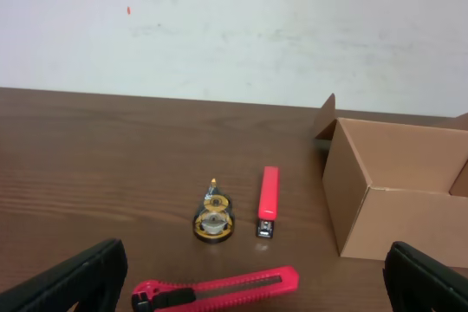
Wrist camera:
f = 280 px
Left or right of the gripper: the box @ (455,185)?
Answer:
right
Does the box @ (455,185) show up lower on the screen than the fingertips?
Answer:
No.
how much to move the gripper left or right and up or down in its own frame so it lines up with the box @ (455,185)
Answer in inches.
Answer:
The gripper should go 11.1 inches to the right and 5.4 inches down.
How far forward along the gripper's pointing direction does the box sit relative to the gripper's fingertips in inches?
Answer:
Estimated 10.4 inches.
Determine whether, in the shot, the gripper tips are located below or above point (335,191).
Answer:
The gripper tips appear below point (335,191) in the shot.
